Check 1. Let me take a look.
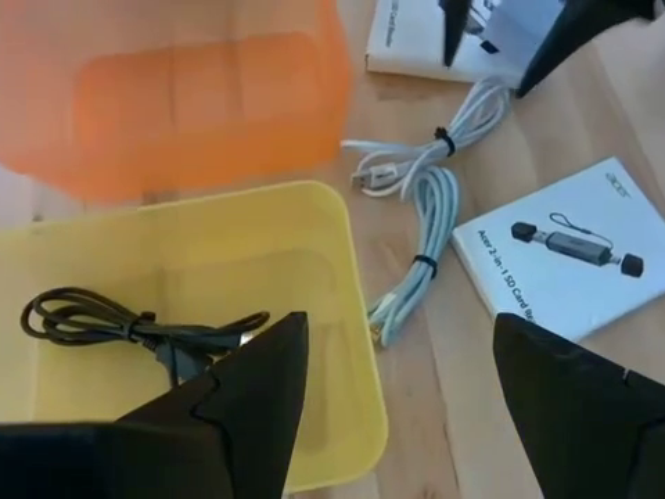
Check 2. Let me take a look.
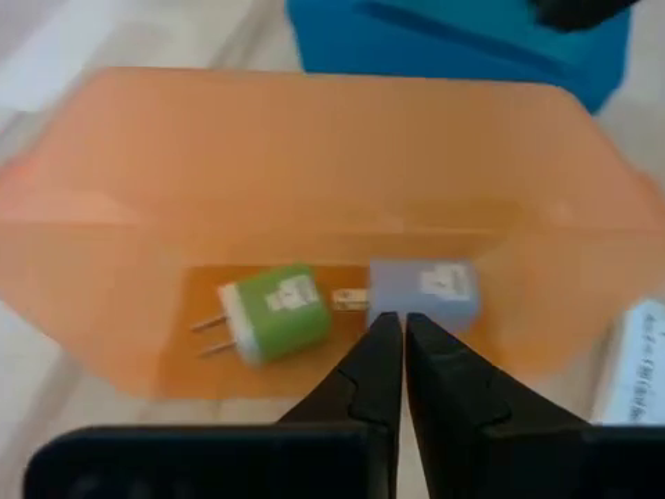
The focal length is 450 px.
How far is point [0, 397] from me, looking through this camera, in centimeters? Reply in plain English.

Looks like 20.2 centimetres.

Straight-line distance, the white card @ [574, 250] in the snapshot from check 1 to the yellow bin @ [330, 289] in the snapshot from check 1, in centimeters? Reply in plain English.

Straight line: 14.1 centimetres.

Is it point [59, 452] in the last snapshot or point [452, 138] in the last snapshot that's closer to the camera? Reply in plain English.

The nearer one is point [59, 452] in the last snapshot.

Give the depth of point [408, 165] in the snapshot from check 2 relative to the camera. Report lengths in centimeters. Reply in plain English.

About 13.0 centimetres.

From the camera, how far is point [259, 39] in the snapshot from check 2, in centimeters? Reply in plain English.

Depth: 32.2 centimetres.

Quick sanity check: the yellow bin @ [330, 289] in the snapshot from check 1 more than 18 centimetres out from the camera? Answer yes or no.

Yes

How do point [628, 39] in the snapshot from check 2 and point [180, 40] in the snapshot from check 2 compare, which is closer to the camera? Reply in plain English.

I'd say point [628, 39] in the snapshot from check 2.

